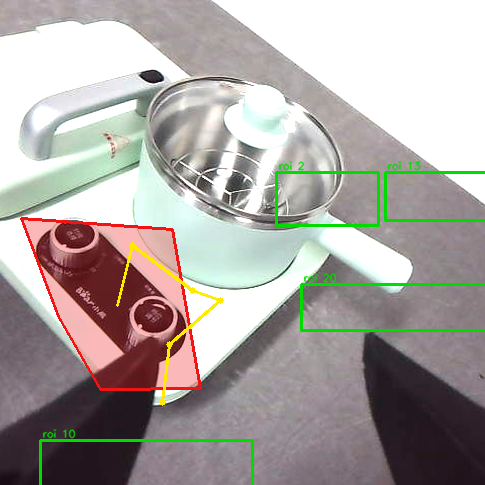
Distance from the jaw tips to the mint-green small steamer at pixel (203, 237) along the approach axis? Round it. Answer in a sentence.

Projected onto the approach axis, the distance from the fingertips to the mint-green small steamer at pixel (203, 237) comes to 20 centimeters.

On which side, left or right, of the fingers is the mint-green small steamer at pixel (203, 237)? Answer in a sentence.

The mint-green small steamer at pixel (203, 237) lies to the gripper's left.

